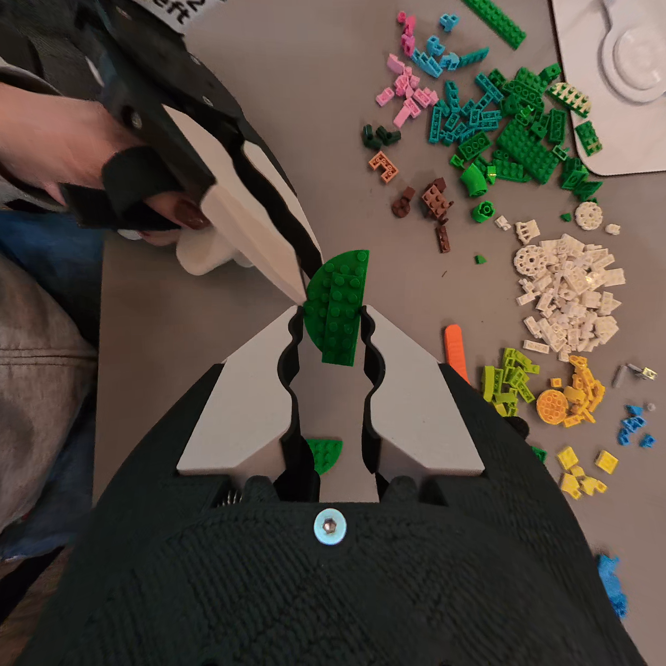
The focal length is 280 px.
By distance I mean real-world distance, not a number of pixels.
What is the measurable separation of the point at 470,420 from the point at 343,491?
201 millimetres

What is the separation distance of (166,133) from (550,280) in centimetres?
31.3

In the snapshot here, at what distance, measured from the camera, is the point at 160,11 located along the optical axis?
0.140 m

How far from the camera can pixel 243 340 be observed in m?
0.232

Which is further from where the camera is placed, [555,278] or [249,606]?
[555,278]

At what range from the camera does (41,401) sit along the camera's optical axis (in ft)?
0.881

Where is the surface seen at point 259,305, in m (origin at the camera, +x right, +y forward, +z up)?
(-0.062, 0.235, 0.023)

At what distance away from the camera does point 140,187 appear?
134 millimetres

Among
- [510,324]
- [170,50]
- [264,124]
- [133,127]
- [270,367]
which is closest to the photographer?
[270,367]

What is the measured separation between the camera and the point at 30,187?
0.563 feet

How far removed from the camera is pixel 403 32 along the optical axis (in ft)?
0.847

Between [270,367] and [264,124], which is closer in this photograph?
[270,367]

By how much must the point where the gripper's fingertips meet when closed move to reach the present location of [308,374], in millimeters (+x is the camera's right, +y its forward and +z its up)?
(-21, 86, -49)

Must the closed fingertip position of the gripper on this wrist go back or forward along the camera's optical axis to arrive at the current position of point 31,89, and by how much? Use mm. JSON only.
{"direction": "forward", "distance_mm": 24}

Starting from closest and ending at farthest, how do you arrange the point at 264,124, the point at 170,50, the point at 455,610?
the point at 455,610, the point at 170,50, the point at 264,124

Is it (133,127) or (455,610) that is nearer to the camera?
(455,610)

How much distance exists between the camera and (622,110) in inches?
11.40

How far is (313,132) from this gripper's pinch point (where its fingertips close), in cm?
19.0

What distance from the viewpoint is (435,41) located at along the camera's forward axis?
0.257 meters

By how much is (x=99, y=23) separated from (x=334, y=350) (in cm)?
17.8

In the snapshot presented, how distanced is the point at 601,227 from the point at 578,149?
8.2 centimetres

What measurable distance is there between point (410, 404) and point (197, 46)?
33.4cm

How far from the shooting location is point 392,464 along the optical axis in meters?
0.069

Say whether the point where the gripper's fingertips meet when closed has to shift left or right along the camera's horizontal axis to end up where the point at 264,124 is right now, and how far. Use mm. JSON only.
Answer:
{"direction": "left", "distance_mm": 59}

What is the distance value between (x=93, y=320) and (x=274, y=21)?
0.357m

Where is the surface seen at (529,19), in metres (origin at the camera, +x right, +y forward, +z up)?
(0.198, 0.282, 0.317)

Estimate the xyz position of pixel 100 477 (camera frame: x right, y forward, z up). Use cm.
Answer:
(-17.7, 21.3, -11.0)
